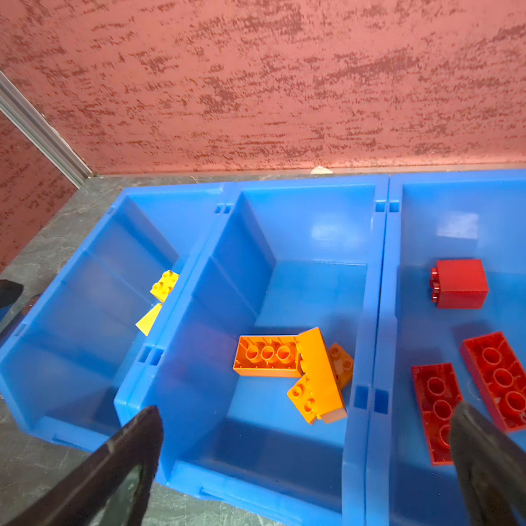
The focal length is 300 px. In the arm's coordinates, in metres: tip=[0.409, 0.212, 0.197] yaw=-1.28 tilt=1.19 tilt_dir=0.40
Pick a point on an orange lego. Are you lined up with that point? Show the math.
Orange lego: at (267, 355)
Spot straight below the gripper: (337, 460)
Offset right in the picture ≈ -0.074 m
Offset up in the picture ≈ 0.095 m
Picture right, in the arm's axes = (cos(yaw), sin(yaw)) = (cos(-1.28), sin(-1.28)) = (0.287, -0.958)
Picture up, in the arm's axes = (-sin(yaw), cos(yaw)) = (0.958, 0.287)
Move = offset right * picture right + offset up * picture up = -0.074 * (0.287, -0.958) + 0.095 * (0.958, 0.287) = (0.070, 0.098) m
Goal = tip + move = (0.409, 0.212) + (0.070, 0.098) = (0.479, 0.310) m
Distance to move = sqrt(0.070^2 + 0.098^2) = 0.120 m
Lined up (within 0.02 m)? 0.120 >= 0.02, so no
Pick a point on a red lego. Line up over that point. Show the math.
Red lego: at (513, 400)
Spot straight below the gripper: (337, 460)
Offset right in the picture ≈ 0.120 m
Offset up in the picture ≈ 0.041 m
Picture right, in the arm's axes = (cos(yaw), sin(yaw)) = (cos(-1.28), sin(-1.28)) = (0.287, -0.958)
Picture up, in the arm's axes = (-sin(yaw), cos(yaw)) = (0.958, 0.287)
Move = offset right * picture right + offset up * picture up = 0.120 * (0.287, -0.958) + 0.041 * (0.958, 0.287) = (0.074, -0.103) m
Goal = tip + move = (0.409, 0.212) + (0.074, -0.103) = (0.483, 0.109) m
Distance to move = sqrt(0.074^2 + (-0.103)^2) = 0.127 m
Lined up already (within 0.02 m)? 0.127 >= 0.02, so no
